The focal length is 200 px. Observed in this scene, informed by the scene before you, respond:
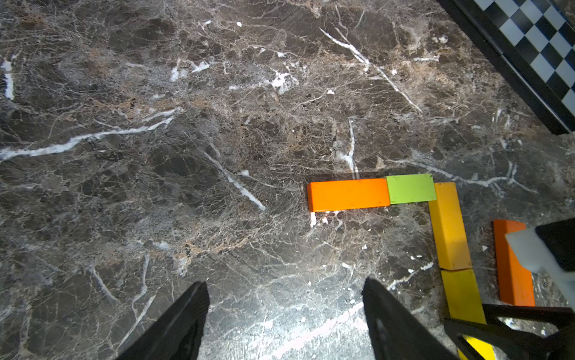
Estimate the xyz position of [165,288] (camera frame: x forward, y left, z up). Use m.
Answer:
(0.183, 0.106, -0.096)

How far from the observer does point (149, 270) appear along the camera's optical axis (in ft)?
0.601

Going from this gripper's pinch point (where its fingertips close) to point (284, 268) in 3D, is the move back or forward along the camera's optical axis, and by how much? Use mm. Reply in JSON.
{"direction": "forward", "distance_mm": 108}

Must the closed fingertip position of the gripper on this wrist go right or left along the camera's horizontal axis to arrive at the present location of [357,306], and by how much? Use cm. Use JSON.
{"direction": "right", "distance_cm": 7.7}

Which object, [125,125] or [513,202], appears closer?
[125,125]

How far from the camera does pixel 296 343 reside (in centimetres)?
19.3

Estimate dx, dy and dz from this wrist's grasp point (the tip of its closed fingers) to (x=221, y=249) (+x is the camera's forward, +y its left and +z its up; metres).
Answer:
(0.101, 0.060, -0.018)

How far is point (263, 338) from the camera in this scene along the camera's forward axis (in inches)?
7.43

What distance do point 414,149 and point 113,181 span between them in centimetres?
33.7

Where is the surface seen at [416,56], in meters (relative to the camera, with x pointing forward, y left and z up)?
(0.285, -0.190, 0.156)

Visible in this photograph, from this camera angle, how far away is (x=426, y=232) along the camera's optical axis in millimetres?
238

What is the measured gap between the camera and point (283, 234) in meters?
0.210

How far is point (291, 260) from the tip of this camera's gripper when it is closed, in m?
0.116

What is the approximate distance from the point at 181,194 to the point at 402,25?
1.193 ft

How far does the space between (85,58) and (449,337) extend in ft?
1.525

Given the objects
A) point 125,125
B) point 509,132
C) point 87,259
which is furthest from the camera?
point 509,132

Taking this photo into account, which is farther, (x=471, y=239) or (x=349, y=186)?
(x=471, y=239)

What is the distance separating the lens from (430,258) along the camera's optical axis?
0.233 metres

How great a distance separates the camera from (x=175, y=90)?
218 millimetres

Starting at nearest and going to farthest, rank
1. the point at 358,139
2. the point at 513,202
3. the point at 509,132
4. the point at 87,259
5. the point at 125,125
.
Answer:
the point at 87,259
the point at 125,125
the point at 358,139
the point at 513,202
the point at 509,132

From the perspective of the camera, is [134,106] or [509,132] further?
[509,132]

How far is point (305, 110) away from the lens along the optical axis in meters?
0.240

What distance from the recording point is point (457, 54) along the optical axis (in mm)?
300

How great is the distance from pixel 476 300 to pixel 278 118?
11.21 inches

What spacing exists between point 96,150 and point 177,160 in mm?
74

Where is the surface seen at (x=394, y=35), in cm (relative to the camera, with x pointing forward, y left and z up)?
(28.5, -15.9, 18.4)

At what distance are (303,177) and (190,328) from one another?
0.545ft
